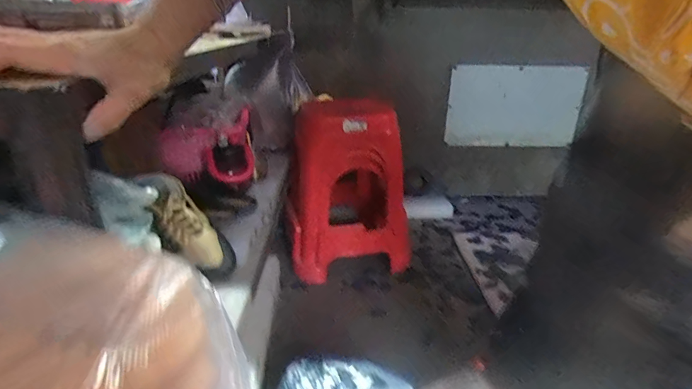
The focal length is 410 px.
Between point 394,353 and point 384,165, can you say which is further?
point 384,165

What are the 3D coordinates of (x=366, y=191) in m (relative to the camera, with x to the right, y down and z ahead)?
(0.078, -0.012, 1.552)

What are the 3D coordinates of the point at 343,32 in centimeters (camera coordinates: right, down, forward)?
(-0.9, -57.4, 146.7)

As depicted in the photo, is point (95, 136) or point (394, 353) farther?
point (394, 353)

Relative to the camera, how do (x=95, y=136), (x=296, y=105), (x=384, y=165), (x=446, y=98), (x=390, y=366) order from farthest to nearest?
(x=446, y=98), (x=296, y=105), (x=384, y=165), (x=390, y=366), (x=95, y=136)

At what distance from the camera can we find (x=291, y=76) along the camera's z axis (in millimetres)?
1404

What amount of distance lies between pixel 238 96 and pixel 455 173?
91.8cm

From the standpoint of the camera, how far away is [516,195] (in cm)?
179.7

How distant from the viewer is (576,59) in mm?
1688

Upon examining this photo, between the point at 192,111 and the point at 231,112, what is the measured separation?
16.0 centimetres

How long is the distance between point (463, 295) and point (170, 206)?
0.91 meters

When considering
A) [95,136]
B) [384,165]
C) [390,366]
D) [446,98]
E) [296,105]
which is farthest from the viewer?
[446,98]

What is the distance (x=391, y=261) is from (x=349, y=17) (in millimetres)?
860

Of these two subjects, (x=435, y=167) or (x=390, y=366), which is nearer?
(x=390, y=366)

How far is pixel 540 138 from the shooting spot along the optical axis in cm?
175.5

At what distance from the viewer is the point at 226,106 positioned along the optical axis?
1.32m

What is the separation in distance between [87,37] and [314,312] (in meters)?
1.01

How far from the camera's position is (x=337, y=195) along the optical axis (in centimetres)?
150.3

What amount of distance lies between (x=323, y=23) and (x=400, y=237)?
0.78 m

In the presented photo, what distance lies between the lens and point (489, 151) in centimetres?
173.0

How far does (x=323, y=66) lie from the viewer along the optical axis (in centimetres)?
146.1

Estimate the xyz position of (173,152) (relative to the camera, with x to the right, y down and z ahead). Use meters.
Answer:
(-0.477, -0.116, 1.139)

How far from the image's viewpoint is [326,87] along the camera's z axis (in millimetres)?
1461
